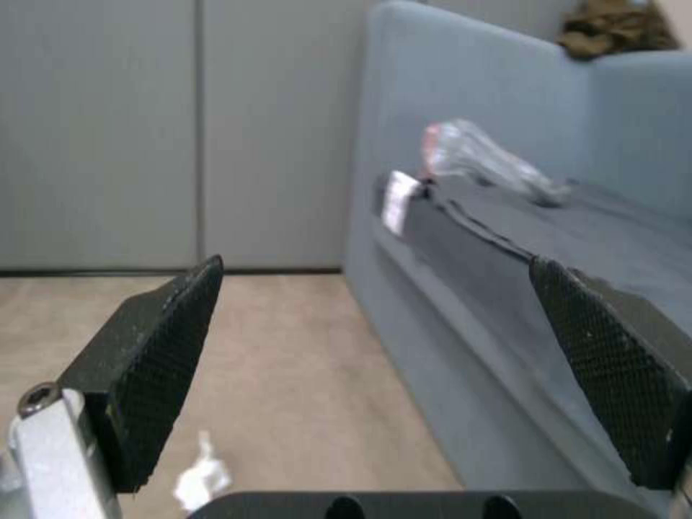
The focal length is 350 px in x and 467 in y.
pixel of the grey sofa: (x=476, y=252)
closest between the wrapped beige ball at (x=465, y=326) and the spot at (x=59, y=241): not visible
